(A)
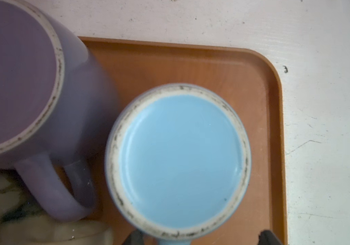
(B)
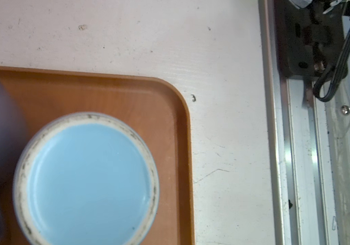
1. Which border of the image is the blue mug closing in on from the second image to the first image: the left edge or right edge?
right edge
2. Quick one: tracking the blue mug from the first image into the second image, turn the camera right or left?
left
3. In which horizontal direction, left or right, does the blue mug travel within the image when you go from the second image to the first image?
right
